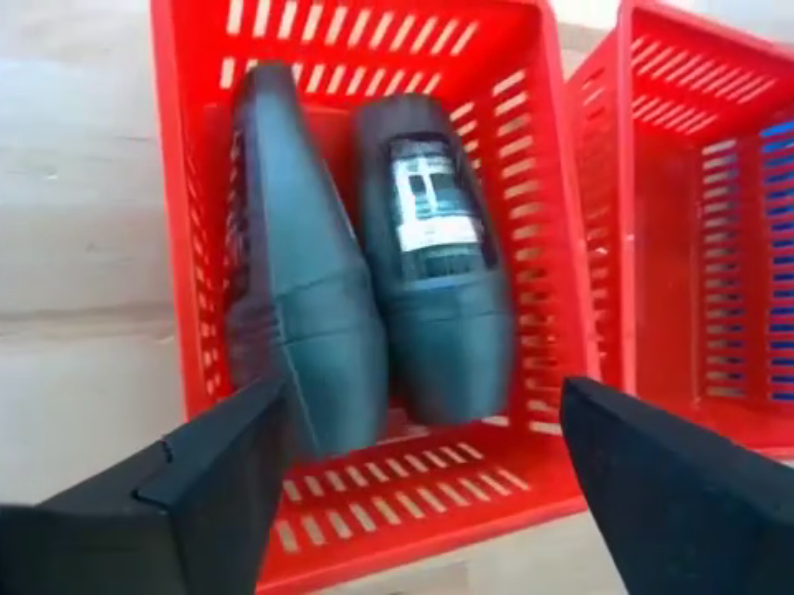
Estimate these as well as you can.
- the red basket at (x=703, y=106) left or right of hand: right
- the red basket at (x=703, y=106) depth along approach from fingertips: 169 millimetres
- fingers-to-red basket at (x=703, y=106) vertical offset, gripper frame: up 57 millimetres
